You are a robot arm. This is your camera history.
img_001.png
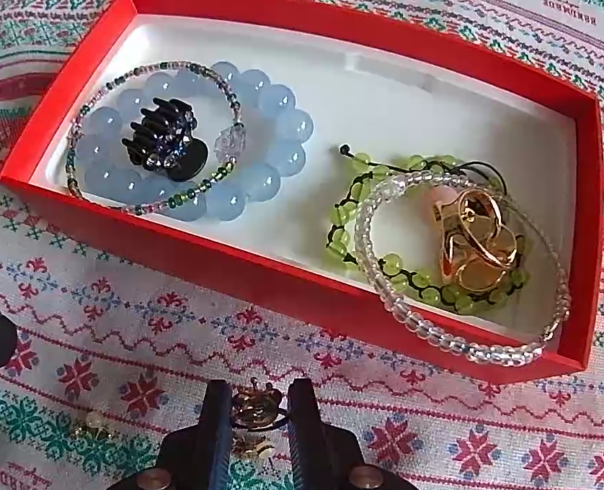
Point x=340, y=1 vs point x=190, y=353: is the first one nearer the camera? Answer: Nope.
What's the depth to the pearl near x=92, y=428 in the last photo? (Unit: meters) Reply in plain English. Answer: Depth: 0.146 m.
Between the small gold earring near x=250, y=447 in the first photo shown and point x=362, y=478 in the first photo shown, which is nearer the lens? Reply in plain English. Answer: That's point x=362, y=478 in the first photo shown.
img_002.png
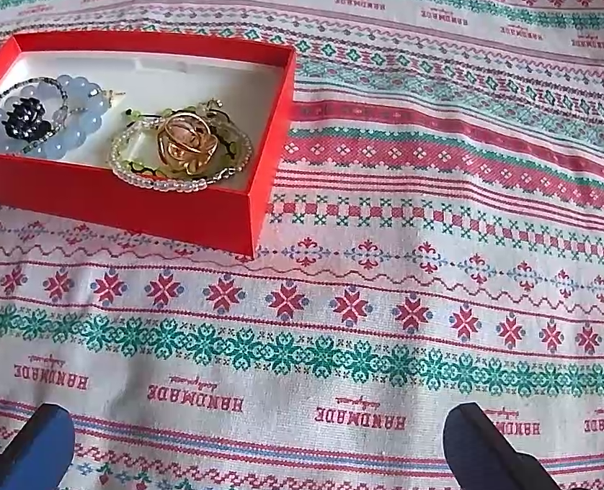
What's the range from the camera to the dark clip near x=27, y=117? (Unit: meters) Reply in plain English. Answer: Close to 0.208 m.
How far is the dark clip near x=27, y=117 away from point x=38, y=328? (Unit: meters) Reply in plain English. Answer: The distance is about 0.119 m.
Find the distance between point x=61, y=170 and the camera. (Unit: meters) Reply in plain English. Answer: Depth: 0.191 m.
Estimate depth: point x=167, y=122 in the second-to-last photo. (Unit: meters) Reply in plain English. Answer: About 0.134 m from the camera.
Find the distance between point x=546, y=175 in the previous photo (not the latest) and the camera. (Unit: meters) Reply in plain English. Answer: 0.139 m.
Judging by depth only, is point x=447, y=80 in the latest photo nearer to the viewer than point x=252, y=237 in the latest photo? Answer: Nope.
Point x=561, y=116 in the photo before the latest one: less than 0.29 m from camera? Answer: Yep.
